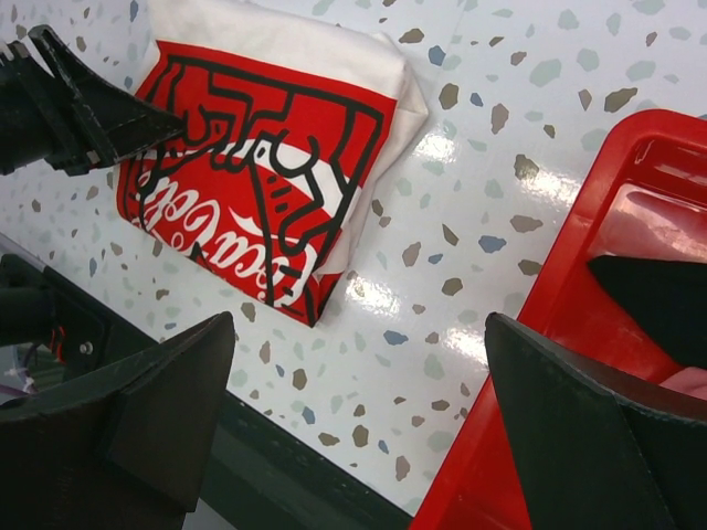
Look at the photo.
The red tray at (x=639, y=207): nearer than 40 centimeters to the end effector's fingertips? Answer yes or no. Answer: Yes.
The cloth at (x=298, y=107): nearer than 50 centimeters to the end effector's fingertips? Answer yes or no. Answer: Yes.
